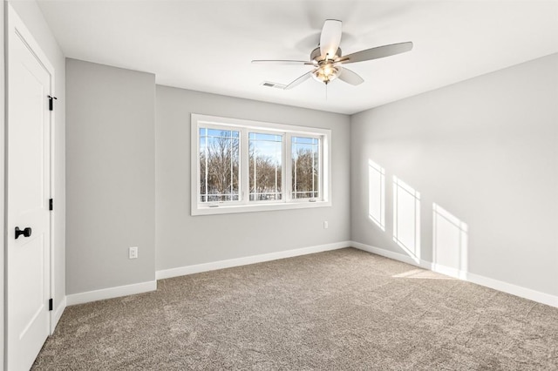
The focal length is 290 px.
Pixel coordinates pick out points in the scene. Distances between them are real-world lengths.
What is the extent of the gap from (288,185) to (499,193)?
285 cm

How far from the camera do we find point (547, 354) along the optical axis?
2057mm

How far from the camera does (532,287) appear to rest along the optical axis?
2994 mm

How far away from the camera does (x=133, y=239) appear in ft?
10.6

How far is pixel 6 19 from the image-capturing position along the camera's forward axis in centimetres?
155

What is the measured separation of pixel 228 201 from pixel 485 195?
333cm

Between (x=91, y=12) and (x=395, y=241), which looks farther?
(x=395, y=241)

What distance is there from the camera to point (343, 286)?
341 centimetres

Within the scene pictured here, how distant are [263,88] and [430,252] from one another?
323 centimetres

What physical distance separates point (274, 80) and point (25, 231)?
2.84 metres

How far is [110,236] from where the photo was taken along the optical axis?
3.09 m

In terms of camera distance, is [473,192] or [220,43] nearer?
[220,43]

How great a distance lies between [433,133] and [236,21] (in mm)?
3054

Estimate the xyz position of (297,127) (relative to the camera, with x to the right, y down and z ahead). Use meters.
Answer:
(0.31, -0.97, 4.82)

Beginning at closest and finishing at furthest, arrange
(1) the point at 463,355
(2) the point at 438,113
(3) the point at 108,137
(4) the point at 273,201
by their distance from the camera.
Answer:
(1) the point at 463,355
(3) the point at 108,137
(2) the point at 438,113
(4) the point at 273,201

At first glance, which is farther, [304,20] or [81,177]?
[81,177]

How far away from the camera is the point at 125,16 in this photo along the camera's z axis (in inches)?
87.2

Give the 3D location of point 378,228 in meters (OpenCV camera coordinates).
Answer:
(1.68, 0.73, 4.82)

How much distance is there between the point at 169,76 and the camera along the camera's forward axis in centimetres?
340

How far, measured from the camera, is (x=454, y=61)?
3.00 meters

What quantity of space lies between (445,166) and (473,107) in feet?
2.59

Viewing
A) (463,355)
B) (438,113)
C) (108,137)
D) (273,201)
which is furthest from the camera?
(273,201)

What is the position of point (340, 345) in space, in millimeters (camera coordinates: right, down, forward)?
(464, 1208, 2168)
